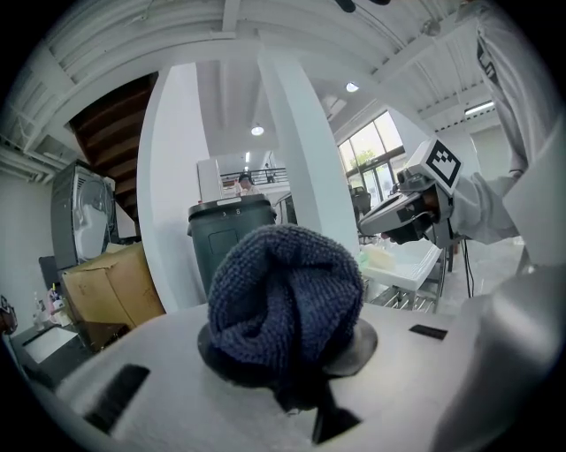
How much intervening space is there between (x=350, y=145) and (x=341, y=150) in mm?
540

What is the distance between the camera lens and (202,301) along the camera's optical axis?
0.818 m

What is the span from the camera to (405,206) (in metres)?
0.144

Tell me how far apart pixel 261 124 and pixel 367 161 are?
477.4cm

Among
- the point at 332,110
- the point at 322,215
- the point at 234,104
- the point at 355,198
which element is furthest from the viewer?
the point at 332,110

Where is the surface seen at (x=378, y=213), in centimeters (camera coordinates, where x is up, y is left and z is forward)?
(1.7, -14.7, 17.9)

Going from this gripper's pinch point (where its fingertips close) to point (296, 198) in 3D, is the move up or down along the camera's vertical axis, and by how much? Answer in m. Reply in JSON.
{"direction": "up", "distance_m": 0.198}

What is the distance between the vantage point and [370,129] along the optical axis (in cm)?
433.7

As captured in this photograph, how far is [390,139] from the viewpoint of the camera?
3.787 metres

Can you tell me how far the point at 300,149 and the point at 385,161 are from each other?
595.7 centimetres

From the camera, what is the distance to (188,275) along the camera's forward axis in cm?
75.7

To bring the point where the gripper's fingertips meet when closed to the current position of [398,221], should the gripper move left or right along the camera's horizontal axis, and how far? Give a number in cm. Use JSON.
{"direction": "right", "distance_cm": 15.5}

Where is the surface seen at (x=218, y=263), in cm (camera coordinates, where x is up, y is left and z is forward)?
(-22.1, 36.1, 69.6)

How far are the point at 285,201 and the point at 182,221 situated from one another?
2.772ft

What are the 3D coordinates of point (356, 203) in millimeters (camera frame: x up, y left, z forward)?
(372, -1300, 2165)

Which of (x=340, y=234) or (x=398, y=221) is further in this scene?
(x=340, y=234)

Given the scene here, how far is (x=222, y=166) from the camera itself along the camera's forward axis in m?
5.242

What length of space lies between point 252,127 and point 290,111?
5.357 m

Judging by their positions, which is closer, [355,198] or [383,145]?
[355,198]

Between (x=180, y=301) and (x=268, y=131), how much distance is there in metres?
6.207

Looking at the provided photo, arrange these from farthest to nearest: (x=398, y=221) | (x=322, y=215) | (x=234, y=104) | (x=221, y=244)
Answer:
(x=234, y=104), (x=221, y=244), (x=322, y=215), (x=398, y=221)

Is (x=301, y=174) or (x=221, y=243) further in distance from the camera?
(x=221, y=243)

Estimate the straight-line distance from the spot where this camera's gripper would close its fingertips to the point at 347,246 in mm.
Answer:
562

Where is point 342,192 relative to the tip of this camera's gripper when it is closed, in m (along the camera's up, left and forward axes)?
(0.204, -0.276, 0.486)

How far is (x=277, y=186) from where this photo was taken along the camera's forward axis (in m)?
5.696

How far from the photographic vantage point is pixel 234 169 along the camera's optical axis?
17.832 feet

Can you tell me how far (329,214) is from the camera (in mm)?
562
